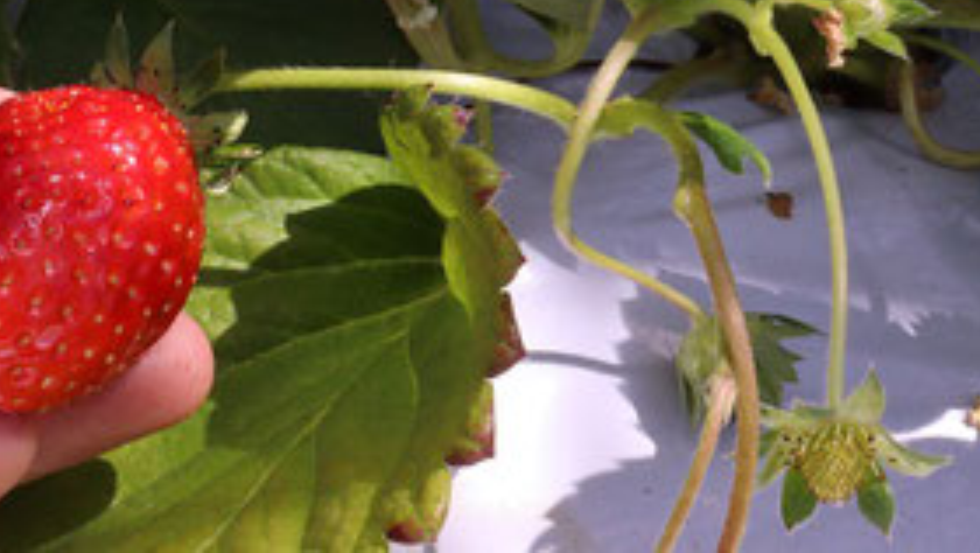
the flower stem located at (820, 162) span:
4.8 cm
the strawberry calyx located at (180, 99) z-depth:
31.6 cm
